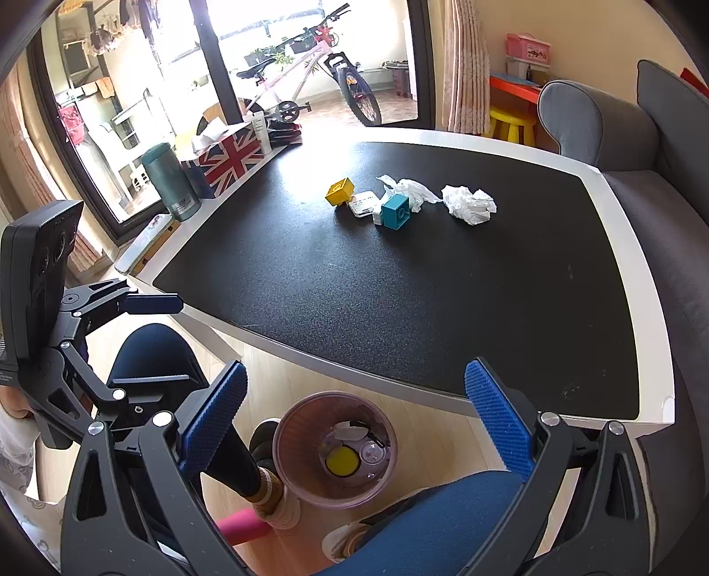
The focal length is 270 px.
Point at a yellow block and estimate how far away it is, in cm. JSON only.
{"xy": [339, 191], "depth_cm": 34.7}
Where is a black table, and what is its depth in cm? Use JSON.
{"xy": [443, 310], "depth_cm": 24.5}
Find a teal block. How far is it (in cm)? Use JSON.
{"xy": [396, 212], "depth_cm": 30.5}
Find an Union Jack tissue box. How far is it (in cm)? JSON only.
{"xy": [228, 157], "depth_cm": 46.1}
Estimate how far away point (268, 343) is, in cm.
26.0
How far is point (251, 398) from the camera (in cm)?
68.6
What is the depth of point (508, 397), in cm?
7.6
